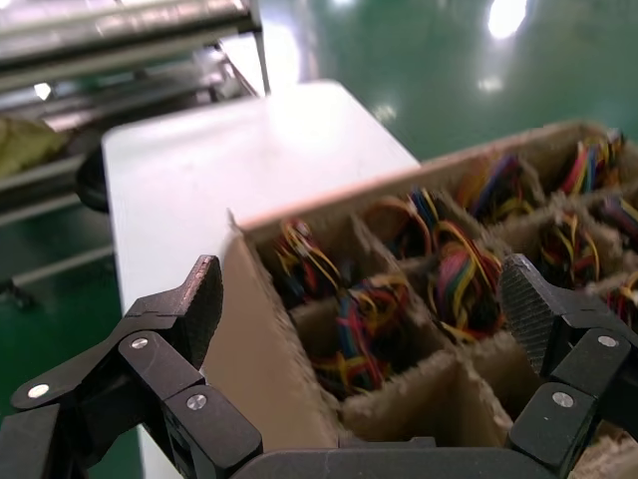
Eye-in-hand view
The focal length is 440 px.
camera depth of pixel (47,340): 1495 millimeters
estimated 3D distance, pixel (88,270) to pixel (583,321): 1863 millimeters
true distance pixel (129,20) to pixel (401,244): 1067 millimeters
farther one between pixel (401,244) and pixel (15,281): Pixel (15,281)
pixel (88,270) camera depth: 1700 millimeters
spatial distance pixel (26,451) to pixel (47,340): 1701 millimeters
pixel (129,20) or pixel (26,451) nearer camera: Pixel (26,451)
